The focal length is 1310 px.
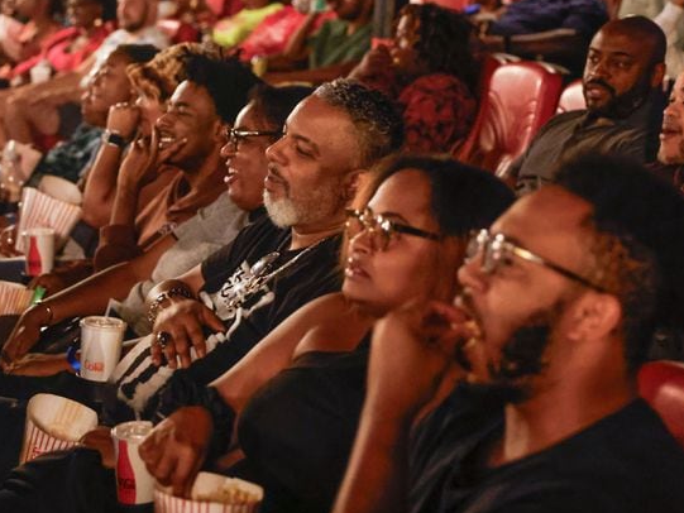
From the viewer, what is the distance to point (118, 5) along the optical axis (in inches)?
258

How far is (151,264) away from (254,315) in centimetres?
83

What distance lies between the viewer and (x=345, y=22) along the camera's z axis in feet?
23.6

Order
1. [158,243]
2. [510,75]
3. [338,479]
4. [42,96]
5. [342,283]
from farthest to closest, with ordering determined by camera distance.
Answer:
[42,96]
[510,75]
[158,243]
[342,283]
[338,479]

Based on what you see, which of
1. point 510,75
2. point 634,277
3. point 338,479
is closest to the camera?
point 634,277

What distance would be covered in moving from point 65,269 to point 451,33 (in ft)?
5.64

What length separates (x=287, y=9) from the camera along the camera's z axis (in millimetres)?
7937

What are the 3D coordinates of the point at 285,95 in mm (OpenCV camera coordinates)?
(-122, -344, 2803)

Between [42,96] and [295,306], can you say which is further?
[42,96]

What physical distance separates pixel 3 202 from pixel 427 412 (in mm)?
3068

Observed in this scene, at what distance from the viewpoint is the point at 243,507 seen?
160 cm

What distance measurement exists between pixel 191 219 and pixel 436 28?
1.65m

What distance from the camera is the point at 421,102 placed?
4030mm

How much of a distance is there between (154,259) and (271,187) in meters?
0.70

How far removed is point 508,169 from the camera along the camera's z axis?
3.82 meters

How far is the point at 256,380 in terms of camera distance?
6.56ft

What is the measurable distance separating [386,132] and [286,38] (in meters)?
5.31

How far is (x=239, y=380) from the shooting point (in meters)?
2.01

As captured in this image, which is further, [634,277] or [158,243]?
[158,243]

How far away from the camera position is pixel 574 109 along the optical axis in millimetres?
3732

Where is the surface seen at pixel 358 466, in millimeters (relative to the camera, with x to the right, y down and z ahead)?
(17, 221, 1377)

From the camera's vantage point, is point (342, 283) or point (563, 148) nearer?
point (342, 283)

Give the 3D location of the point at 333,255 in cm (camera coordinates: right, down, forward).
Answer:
(-2, 0, 226)
